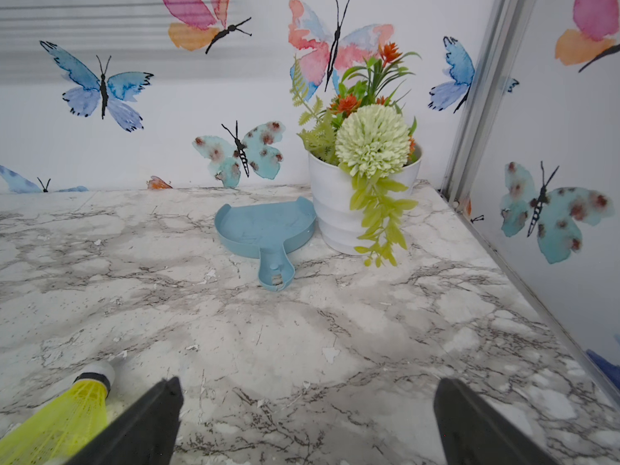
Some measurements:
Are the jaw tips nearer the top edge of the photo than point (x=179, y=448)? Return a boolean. True.
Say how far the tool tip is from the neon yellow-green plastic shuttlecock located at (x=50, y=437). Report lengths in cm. 17.5 centimeters.
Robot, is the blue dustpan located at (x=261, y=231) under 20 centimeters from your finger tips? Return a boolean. False
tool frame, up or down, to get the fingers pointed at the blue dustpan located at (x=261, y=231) Down.
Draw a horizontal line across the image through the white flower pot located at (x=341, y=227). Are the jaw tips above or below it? Below.
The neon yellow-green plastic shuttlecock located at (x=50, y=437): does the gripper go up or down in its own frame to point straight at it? Down.
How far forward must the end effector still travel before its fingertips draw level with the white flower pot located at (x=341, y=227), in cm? 22.8 centimeters.
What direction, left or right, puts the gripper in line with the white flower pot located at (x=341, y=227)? Right.
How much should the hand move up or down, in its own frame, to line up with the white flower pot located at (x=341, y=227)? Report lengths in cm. Down by 4.3 centimeters.
